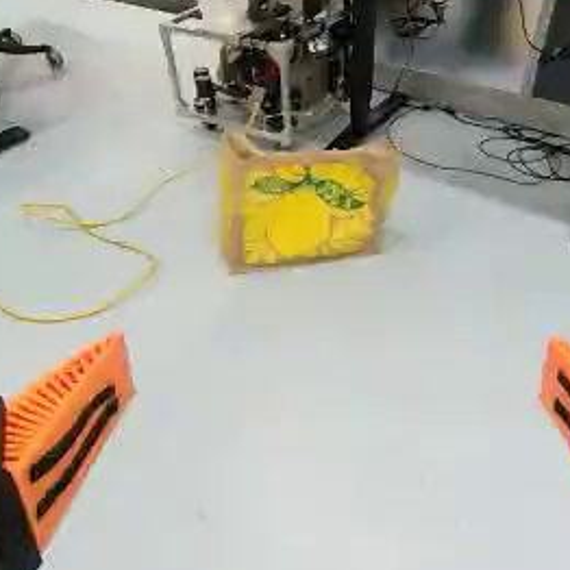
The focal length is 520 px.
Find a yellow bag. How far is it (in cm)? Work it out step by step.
Position in the image: (310, 212)
Endpoints: (303, 261), (309, 150)
Size in the image = √((309 − 303)² + (261 − 150)²) = 111 px
True size ≈ 29.6 cm
Distance from the camera = focal length × true size ÷ size in the image = 520 × 29.6 ÷ 111 = 138.7 cm
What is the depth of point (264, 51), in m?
1.644
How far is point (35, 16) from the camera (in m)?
2.982
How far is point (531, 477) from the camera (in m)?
0.989
